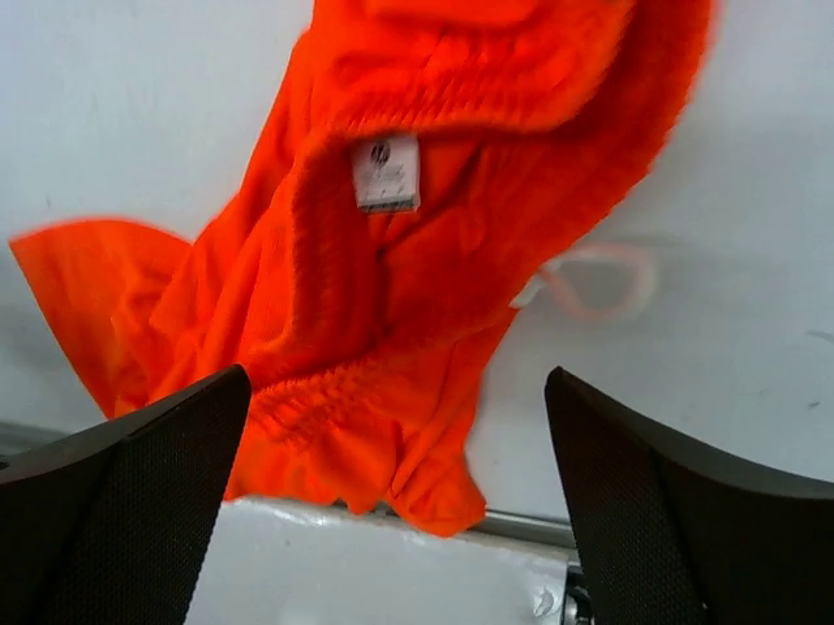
[request] How far must the jaws travel forward to reach the level of the fabric located at (362, 322)?
[reply] 2.3 inches
[request] Relative to the gripper, how far over to the left or right is the fabric located at (362, 322)?
[reply] Left 0.7 inches
